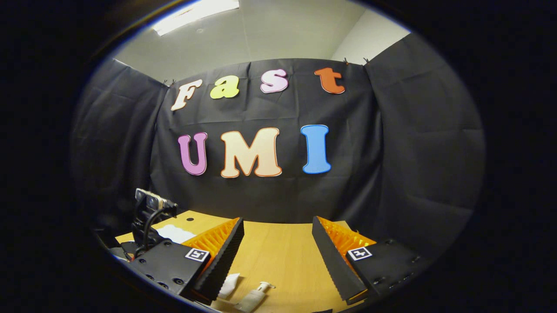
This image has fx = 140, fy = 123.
[request] Is the point at 386,178 less than 63 inches out from the lens?
[reply] yep
[request] Which is further off, the point at 381,203 or the suitcase @ 174,233?
[reply] point at 381,203
[request] Quick one: depth of the point at 296,130 (inches)? Leave out the unit.
[reply] 32.6
[request] I want to know how far the point at 331,124 is from the camera. Answer in inches. Leave out the unit.
[reply] 31.4
[request] How far away from the viewer does the point at 192,81 sit (inches)? Leave out the unit.
[reply] 37.8
[request] Estimate how far the point at 381,203 lies from the suitcase @ 174,233 in the physical scene. Answer in inches. Leave out the unit.
[reply] 51.7
[request] How far is the point at 179,238 from where the picture was taken (inches)? Leave out the unit.
[reply] 19.8
